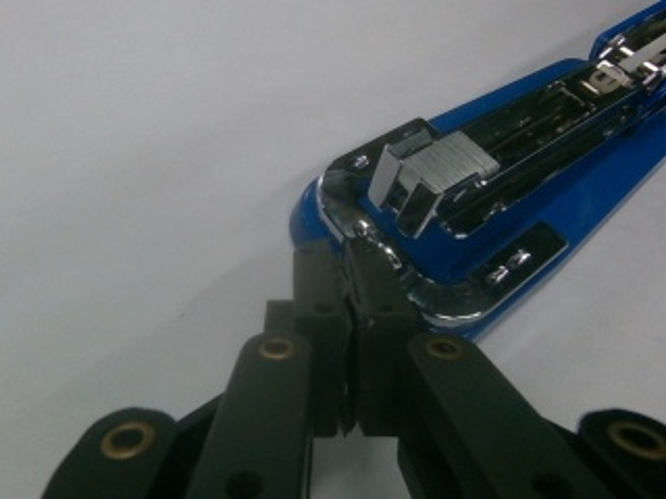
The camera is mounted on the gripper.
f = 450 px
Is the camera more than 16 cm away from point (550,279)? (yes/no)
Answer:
no
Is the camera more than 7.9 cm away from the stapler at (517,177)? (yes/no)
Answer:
yes
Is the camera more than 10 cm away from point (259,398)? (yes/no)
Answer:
no
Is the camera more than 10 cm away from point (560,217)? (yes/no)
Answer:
yes
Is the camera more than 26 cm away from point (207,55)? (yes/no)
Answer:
no
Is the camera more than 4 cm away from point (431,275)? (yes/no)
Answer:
yes
